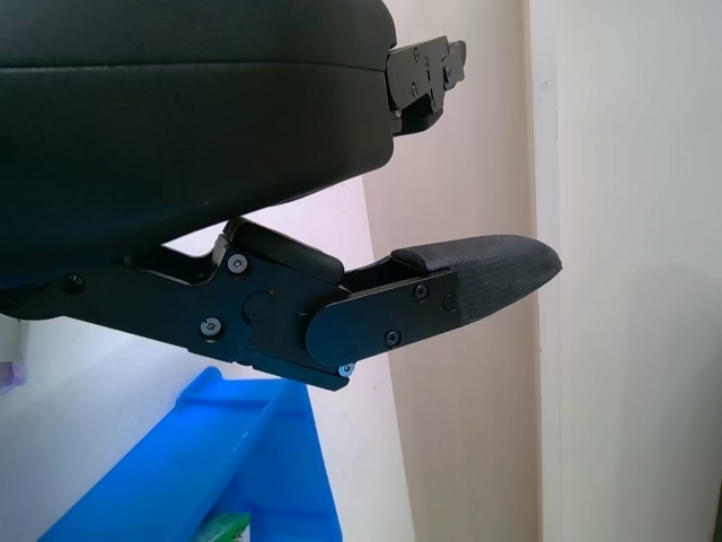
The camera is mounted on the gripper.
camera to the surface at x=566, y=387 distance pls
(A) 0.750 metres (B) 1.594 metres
A
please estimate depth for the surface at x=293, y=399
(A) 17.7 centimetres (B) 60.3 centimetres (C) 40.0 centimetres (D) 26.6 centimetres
D
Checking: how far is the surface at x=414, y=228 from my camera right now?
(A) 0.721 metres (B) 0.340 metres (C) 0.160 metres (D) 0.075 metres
A
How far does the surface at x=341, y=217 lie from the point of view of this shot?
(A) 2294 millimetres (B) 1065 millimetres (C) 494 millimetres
C
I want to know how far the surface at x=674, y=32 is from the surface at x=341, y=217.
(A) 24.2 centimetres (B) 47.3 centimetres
B
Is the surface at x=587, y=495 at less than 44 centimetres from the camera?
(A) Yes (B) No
B
